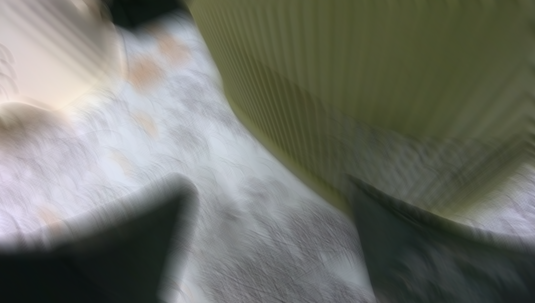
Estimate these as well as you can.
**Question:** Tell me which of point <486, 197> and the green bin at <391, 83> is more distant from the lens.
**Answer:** point <486, 197>

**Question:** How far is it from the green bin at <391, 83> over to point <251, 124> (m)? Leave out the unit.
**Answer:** 0.144

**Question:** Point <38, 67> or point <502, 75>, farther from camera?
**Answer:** point <38, 67>

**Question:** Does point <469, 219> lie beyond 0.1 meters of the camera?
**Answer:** Yes

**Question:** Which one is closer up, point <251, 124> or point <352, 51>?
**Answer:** point <352, 51>

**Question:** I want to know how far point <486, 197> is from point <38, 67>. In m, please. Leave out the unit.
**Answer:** 0.357

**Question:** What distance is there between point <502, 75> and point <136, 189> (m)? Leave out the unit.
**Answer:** 0.242

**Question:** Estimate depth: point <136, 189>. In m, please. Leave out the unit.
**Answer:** 0.231

